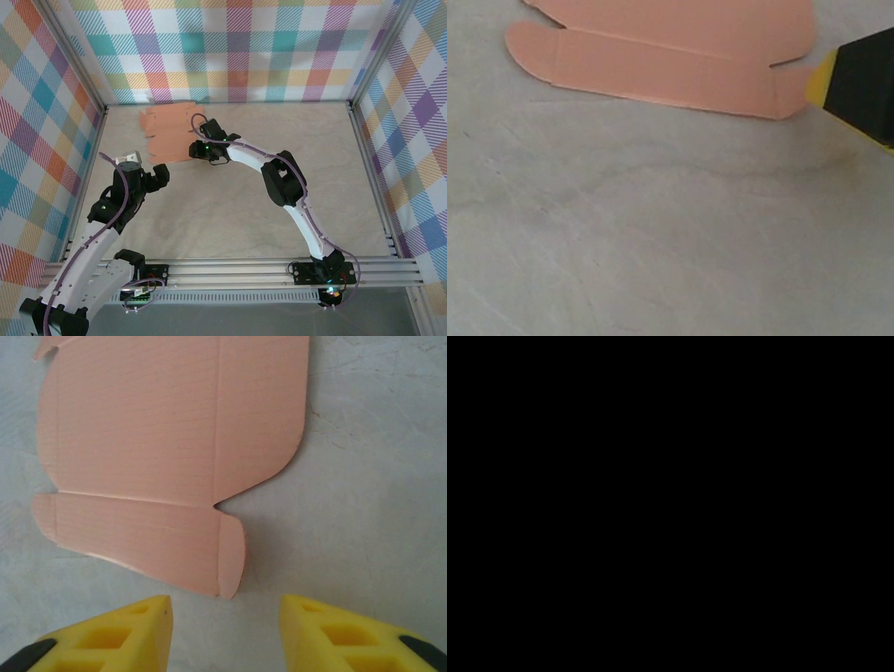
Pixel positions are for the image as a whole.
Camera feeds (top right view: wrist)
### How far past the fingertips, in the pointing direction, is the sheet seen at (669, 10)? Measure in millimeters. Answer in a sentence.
The approach-axis offset between the TCP and the sheet seen at (669, 10) is 301 millimeters.

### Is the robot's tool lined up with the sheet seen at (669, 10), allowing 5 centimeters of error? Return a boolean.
True

